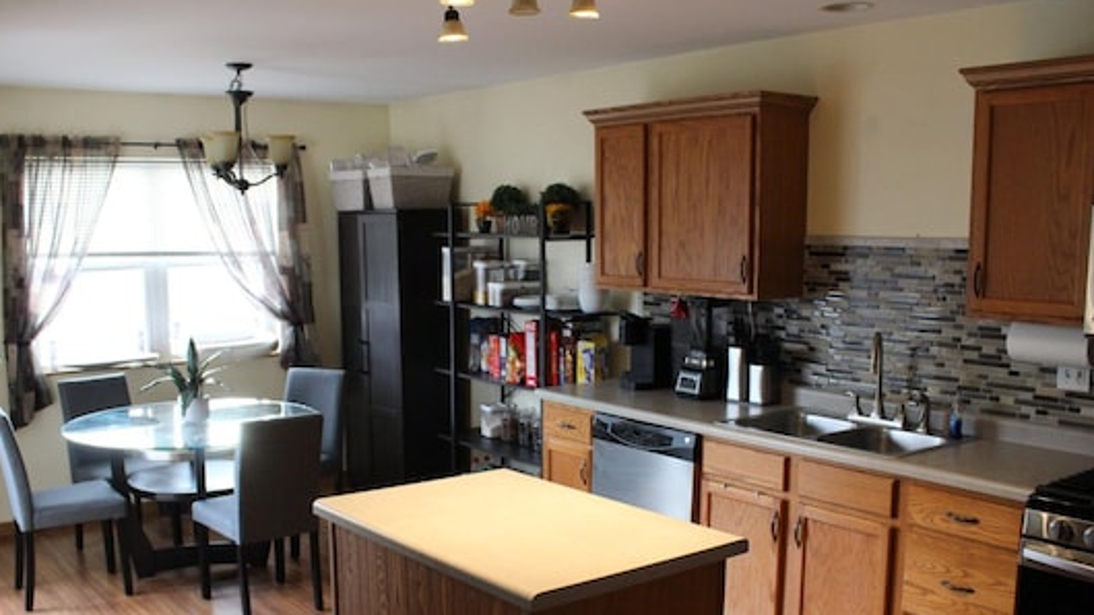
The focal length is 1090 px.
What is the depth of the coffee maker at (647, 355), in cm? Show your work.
Edges: (646, 317), (649, 389)
Actual size ≈ 33.0 cm
Size in the image = √((649 − 646)² + (389 − 317)²) = 72 px
Depth = focal length × actual size ÷ size in the image = 1090 × 33.0 ÷ 72 = 499.6 cm
